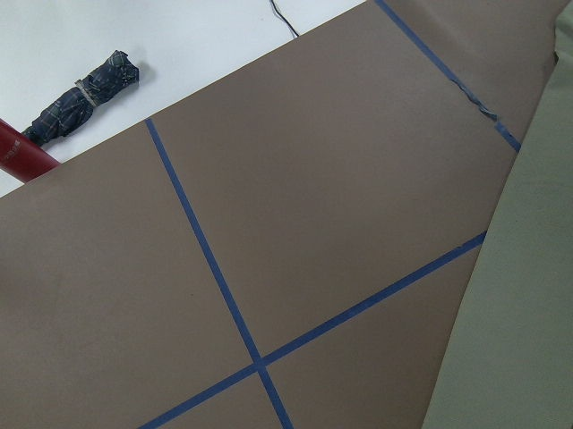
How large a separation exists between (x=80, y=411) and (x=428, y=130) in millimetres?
547

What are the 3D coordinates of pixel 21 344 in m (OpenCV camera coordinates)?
(-0.335, 0.162, 0.524)

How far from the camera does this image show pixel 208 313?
50.1 cm

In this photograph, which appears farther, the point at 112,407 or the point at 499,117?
the point at 499,117

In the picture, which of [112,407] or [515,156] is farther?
[515,156]

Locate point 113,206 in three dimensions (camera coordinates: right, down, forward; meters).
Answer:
(-0.242, -0.014, 0.580)

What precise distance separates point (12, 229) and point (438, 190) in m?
0.585

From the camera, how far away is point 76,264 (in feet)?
1.821

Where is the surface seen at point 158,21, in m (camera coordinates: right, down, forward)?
(-0.263, -0.403, 0.854)

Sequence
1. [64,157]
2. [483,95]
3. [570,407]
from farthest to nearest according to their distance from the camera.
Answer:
[64,157] > [483,95] > [570,407]

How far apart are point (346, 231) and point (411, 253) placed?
8.0cm

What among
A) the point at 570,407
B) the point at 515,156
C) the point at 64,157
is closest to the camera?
the point at 570,407

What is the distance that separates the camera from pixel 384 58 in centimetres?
59.8

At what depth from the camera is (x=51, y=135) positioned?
0.722 metres

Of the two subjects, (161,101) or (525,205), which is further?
(161,101)

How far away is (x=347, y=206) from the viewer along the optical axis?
52.4 centimetres

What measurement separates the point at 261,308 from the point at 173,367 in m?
0.122

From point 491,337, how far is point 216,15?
0.752m

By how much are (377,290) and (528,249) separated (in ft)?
0.575

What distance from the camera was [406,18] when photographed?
24.37 inches

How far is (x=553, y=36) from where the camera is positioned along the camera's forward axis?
1.856 feet

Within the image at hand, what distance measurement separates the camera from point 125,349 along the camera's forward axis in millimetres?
500

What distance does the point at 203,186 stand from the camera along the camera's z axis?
0.569 metres
